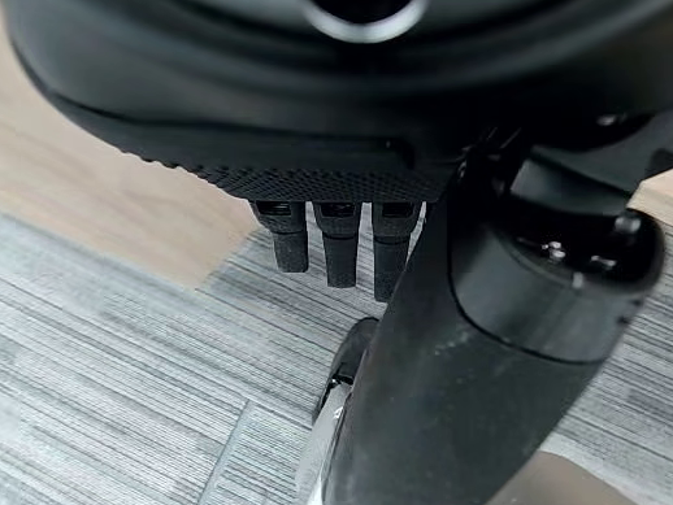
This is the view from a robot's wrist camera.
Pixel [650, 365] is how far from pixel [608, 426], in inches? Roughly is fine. Close to 4 inches.
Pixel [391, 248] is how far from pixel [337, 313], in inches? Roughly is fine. Close to 17 inches.
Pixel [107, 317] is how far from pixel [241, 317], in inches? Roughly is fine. Close to 8 inches.
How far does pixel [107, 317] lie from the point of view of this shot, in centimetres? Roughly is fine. Close to 62 centimetres.
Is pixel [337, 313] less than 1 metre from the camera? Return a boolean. True
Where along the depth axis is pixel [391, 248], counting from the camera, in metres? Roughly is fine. I'd estimate 0.15 metres.
